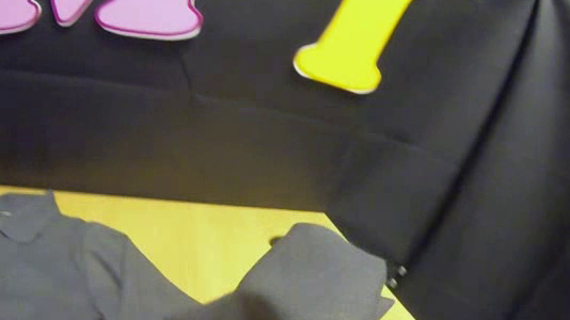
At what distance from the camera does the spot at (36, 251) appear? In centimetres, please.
37.2
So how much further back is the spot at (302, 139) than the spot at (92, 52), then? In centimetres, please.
19.3
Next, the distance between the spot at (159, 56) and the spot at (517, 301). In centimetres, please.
78.8
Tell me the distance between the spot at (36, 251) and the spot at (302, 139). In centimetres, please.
48.8
